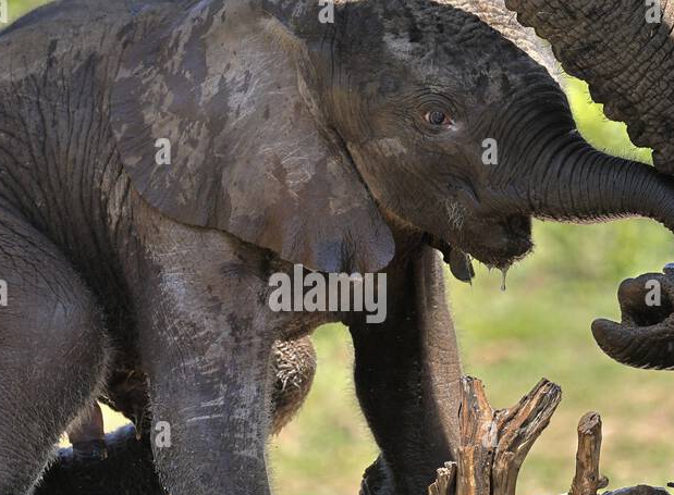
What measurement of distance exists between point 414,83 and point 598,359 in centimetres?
1351

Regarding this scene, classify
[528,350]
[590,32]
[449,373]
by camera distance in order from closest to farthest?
[590,32]
[449,373]
[528,350]

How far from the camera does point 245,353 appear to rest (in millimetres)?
10052

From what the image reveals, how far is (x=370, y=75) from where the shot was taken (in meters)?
10.2

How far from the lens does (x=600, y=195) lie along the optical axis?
9.70m

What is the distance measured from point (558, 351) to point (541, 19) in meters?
14.8

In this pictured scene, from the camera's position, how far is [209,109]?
10359 mm

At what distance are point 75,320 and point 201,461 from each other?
1.92ft

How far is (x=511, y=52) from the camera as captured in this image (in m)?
10.1

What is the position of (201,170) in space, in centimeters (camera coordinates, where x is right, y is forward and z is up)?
(-28, 1024, 16)

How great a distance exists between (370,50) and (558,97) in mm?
402

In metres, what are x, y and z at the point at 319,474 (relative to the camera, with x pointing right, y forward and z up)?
(-0.07, 20.16, -0.93)

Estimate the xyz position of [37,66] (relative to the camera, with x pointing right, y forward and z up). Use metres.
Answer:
(-0.66, 10.92, 0.40)

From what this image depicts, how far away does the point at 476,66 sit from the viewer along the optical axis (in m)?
10.1

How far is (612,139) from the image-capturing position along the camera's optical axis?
2741cm

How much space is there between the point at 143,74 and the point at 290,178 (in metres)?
0.59

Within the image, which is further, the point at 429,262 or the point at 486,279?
the point at 486,279

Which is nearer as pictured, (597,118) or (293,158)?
(293,158)

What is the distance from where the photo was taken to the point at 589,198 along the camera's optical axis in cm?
975

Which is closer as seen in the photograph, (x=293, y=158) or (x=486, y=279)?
(x=293, y=158)

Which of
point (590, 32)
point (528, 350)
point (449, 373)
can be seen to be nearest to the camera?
point (590, 32)

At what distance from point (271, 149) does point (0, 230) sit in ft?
2.39

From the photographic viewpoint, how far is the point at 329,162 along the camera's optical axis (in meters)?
10.2
